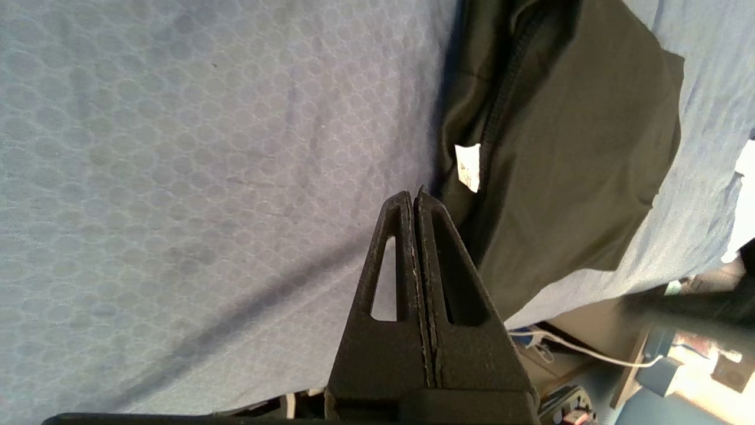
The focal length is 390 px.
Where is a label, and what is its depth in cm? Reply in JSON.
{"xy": [468, 167], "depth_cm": 21.3}
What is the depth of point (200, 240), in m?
0.161
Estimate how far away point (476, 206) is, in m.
0.228
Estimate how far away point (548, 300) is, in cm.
42.2
